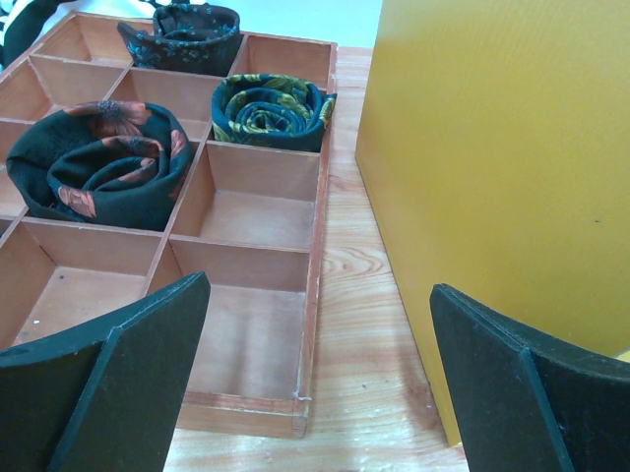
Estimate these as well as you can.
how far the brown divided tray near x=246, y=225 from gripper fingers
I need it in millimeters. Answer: 149
